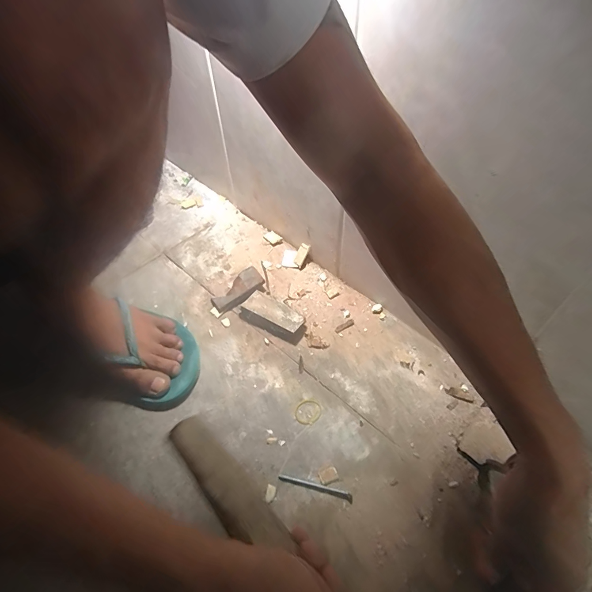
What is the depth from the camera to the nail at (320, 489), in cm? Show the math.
Edges: (278, 475), (352, 498)
Actual span across the line of sight ≈ 8.0 cm
Span in the image = √((352 − 278)² + (498 − 475)²) = 77 px
Focal length ≈ 350 px
Depth = focal length × actual span / span in the image = 350 × 8.0 / 77 = 36.4 cm
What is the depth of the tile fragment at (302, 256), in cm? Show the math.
Edges: (306, 244), (297, 268)
Actual span across the line of sight ≈ 4.1 cm
Span in the image = √((306 − 297)² + (268 − 244)²) = 26 px
Depth = focal length × actual span / span in the image = 350 × 4.1 / 26 = 55.2 cm
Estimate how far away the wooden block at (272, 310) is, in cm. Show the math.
Edges: (247, 298), (302, 325)
Actual span across the line of sight ≈ 8.4 cm
Span in the image = √((302 − 247)² + (325 − 298)²) = 61 px
Depth = focal length × actual span / span in the image = 350 × 8.4 / 61 = 48.2 cm
